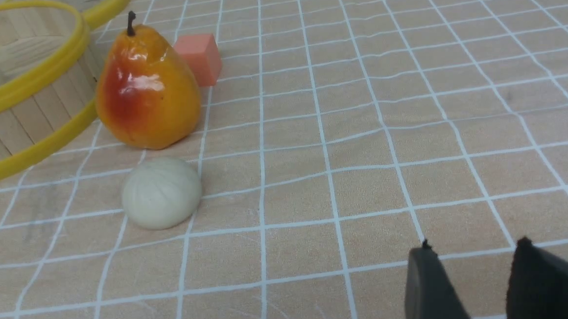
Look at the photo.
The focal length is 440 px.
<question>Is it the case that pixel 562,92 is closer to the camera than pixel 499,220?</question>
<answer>no</answer>
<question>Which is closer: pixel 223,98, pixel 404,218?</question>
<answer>pixel 404,218</answer>
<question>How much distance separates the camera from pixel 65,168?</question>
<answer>around 370 mm</answer>
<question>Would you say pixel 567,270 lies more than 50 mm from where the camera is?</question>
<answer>yes</answer>
